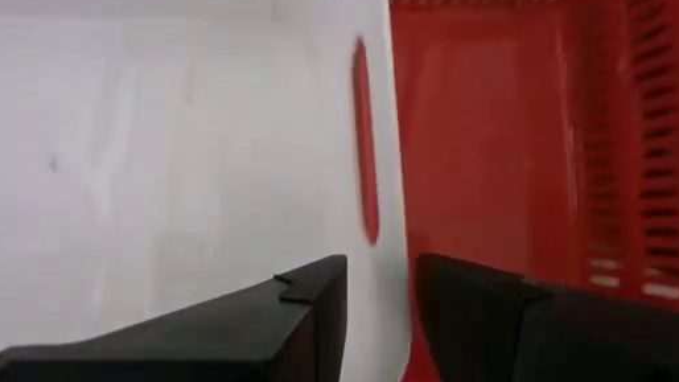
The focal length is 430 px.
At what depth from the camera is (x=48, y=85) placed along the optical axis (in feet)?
0.50

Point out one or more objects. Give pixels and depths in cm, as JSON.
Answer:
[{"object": "red basket", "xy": [506, 134], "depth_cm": 19.4}, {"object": "white basket", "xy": [110, 159], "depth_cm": 15.5}]

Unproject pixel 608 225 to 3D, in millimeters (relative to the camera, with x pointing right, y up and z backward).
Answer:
(114, -15, -180)

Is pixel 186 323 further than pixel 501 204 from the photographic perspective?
No

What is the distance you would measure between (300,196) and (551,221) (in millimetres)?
117

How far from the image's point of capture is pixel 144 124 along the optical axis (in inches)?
6.22

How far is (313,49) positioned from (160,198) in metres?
0.08

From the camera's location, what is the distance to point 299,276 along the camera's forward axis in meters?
0.07

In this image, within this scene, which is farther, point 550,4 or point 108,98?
point 550,4

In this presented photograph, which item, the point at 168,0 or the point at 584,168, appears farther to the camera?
the point at 584,168

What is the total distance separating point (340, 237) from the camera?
16.6 centimetres

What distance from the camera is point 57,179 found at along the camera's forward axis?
152 millimetres

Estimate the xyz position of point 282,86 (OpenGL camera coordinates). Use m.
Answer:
(-0.023, 0.041, -0.169)

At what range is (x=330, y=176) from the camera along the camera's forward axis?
16.8 cm

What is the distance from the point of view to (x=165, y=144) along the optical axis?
15.9 cm

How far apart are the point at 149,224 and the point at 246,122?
0.171 ft

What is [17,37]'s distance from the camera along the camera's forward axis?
6.00 inches

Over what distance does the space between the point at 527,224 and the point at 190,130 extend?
150 mm
